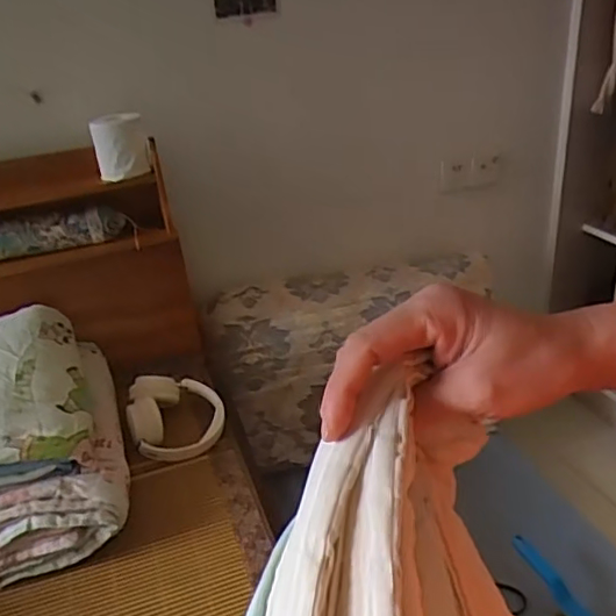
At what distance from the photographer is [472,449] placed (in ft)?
1.045

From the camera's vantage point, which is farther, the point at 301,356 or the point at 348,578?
the point at 301,356

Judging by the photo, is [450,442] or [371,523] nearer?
[371,523]

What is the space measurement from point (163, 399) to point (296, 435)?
40.5 cm

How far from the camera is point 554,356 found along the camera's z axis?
29.3 centimetres

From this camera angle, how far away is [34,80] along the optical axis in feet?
5.526

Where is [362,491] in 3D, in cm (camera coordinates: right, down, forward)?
(2.3, 7.7, 27.4)

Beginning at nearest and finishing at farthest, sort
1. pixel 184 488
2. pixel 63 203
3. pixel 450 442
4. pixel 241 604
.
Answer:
pixel 450 442
pixel 241 604
pixel 184 488
pixel 63 203

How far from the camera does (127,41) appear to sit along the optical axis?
1.639 meters

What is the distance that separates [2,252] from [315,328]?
25.33 inches

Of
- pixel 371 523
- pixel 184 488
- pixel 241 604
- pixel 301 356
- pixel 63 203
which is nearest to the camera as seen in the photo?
pixel 371 523

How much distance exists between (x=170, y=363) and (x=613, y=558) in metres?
0.986

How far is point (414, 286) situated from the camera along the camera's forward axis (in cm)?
152.4

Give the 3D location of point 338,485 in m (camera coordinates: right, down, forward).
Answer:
(0.013, 0.075, 0.274)

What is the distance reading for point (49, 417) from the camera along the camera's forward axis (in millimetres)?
964

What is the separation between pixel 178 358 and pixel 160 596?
55.9cm

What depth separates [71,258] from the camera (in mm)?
1233

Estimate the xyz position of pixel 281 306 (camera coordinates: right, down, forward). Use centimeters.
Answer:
(-5.8, -0.4, 143.6)

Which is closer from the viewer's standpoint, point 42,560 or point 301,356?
point 42,560

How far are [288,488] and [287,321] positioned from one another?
38.0 centimetres

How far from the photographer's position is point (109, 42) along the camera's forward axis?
1.652 m

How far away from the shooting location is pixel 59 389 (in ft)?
3.330

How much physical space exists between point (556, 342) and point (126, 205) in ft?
3.544
